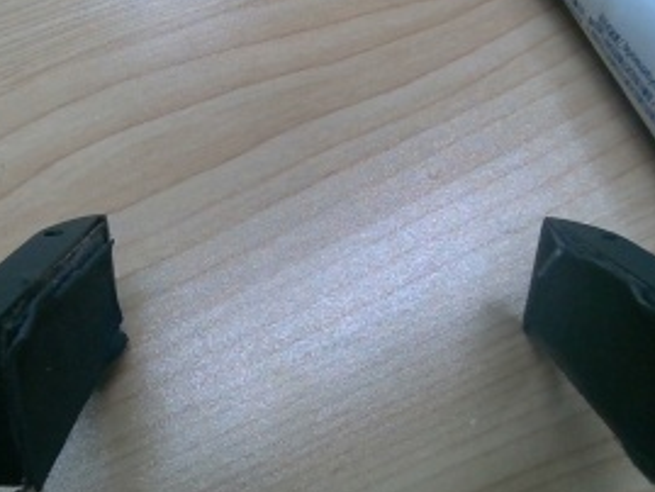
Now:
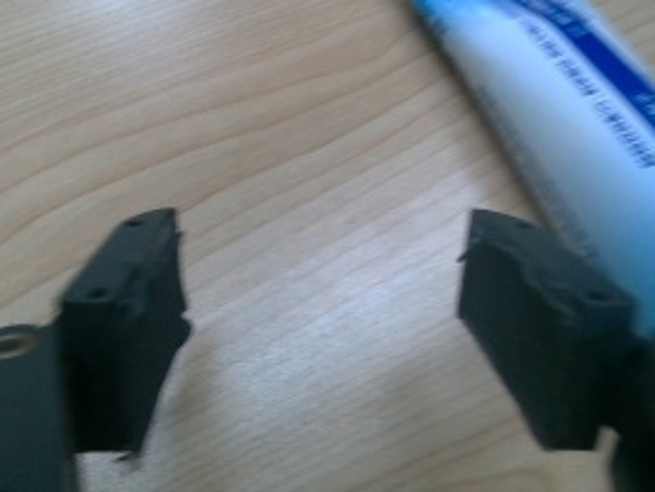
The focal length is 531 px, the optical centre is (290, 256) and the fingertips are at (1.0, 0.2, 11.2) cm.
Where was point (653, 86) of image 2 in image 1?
out of view
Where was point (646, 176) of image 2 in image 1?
out of view
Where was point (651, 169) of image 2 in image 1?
out of view
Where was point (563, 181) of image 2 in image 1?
out of view
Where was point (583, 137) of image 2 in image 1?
out of view
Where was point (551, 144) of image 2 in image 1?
out of view
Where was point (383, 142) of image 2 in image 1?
[476, 83]
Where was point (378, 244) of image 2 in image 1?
[470, 204]
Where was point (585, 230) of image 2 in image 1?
out of view
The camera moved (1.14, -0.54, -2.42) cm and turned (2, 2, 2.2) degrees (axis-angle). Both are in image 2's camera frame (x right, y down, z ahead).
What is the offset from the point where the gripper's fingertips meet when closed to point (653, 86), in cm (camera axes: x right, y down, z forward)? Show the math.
Same point in image 1: out of view, so can't triangulate
Estimated depth ≈ 13.2 cm
Right of the camera ≈ 9.2 cm
Down from the camera ≈ -4.3 cm
From the fingertips = (right, down, depth) - fingertips = (9.2, -4.3, 13.2) - (1.0, 0.2, 11.2) = (8.2, -4.5, 2.0) cm
Between the fingers? no
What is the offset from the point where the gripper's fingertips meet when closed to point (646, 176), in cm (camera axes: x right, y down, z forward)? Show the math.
Same point in image 1: out of view, so can't triangulate
Estimated depth ≈ 11.7 cm
Right of the camera = (x - centre x) × depth / focal length = (646 - 290) × 11.7 / 531 = 7.8 cm
Down from the camera = (y - centre y) × depth / focal length = (176 - 256) × 11.7 / 531 = -1.8 cm
From the fingertips = (right, down, depth) - fingertips = (7.8, -1.8, 11.7) - (1.0, 0.2, 11.2) = (6.8, -2.0, 0.5) cm
Between the fingers? no
